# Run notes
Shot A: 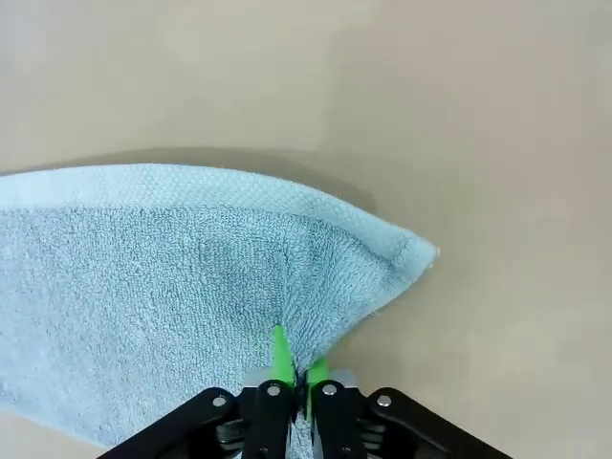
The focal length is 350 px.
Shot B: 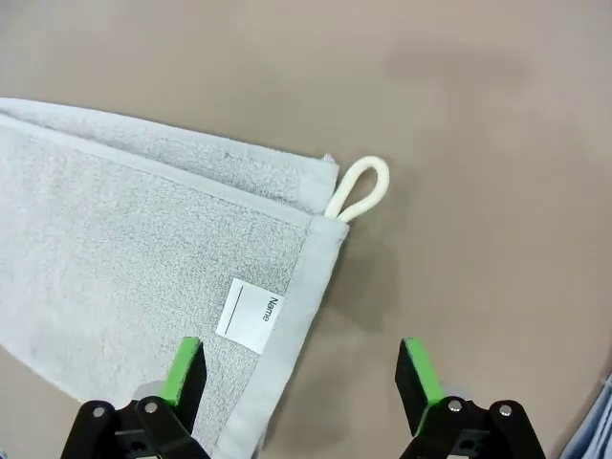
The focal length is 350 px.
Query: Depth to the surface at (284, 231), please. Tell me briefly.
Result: Its depth is about 16.4 cm.
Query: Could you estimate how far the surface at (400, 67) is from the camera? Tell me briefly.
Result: Somewhere near 15.0 cm.
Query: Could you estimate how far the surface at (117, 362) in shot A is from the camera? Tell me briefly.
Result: Roughly 14.8 cm.
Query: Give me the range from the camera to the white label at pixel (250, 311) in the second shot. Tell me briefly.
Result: Depth: 17.0 cm.
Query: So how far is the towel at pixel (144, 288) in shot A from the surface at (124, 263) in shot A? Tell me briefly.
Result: It comes to 1.4 cm.
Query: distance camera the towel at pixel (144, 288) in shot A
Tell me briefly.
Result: Maybe 13.5 cm.
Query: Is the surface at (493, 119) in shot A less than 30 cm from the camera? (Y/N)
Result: Y.
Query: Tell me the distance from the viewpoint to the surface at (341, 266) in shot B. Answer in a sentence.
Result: The camera is 16.4 cm from the surface at (341, 266) in shot B.
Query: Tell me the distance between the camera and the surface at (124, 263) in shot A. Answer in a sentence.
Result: The surface at (124, 263) in shot A sits about 13.3 cm away.
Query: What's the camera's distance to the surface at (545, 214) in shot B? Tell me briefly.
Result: Its depth is about 15.0 cm.
